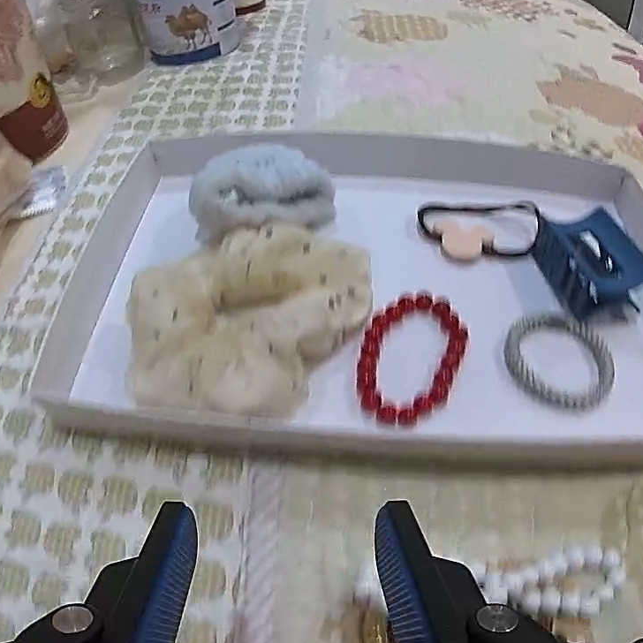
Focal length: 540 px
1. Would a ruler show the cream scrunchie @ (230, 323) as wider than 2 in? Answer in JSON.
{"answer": true}
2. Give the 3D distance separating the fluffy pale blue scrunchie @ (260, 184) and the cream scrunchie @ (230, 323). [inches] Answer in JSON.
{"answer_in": 3.6}
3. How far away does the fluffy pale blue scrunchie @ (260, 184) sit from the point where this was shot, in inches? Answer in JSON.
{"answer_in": 11.3}
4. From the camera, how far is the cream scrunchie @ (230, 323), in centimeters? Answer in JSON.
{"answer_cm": 24.7}
